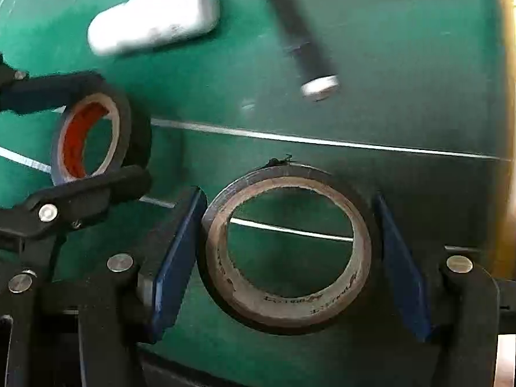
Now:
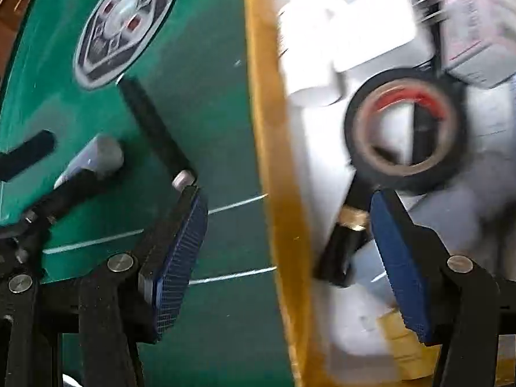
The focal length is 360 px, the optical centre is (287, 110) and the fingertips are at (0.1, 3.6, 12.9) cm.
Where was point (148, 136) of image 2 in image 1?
[274, 11]
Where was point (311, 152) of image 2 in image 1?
out of view
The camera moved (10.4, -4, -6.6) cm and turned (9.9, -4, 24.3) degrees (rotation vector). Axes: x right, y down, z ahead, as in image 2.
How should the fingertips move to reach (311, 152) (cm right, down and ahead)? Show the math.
Match in image 1: out of view, so can't triangulate
Depth by eye ≈ 21.0 cm
Right of the camera = (x - centre x) * depth / focal length = (311 - 287) * 21.0 / 360 = 1.4 cm
Down from the camera = (y - centre y) * depth / focal length = (152 - 110) * 21.0 / 360 = 2.5 cm
Offset = (right, down, depth) - fingertips = (1.4, 2.5, 21.0) - (0.1, 3.6, 12.9) = (1.3, -1.1, 8.1) cm
Between the fingers? no
